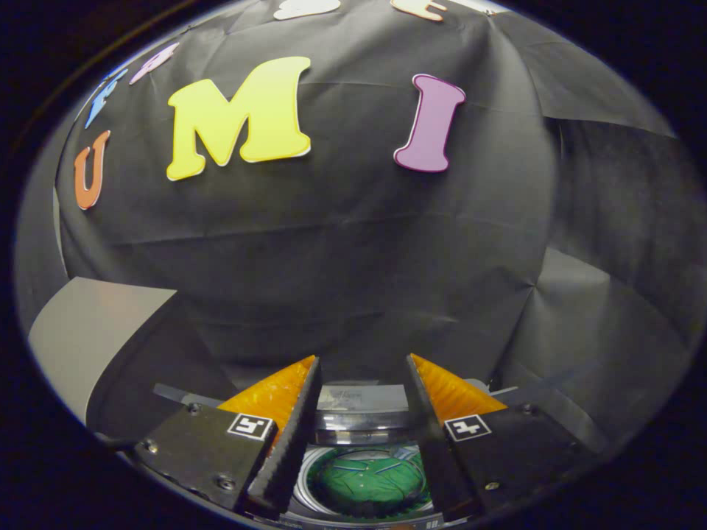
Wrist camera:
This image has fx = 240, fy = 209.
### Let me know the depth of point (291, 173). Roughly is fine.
37cm

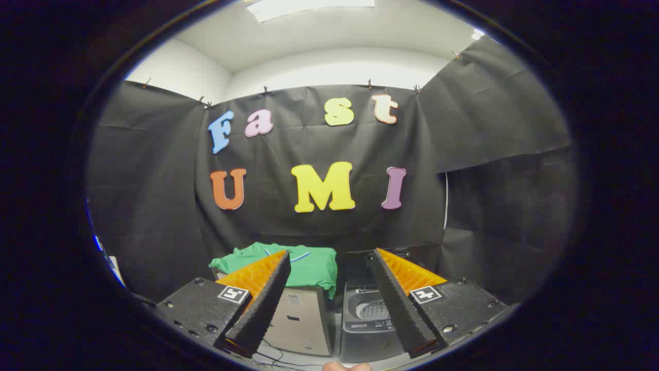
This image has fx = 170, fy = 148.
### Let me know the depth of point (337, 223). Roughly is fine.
99cm

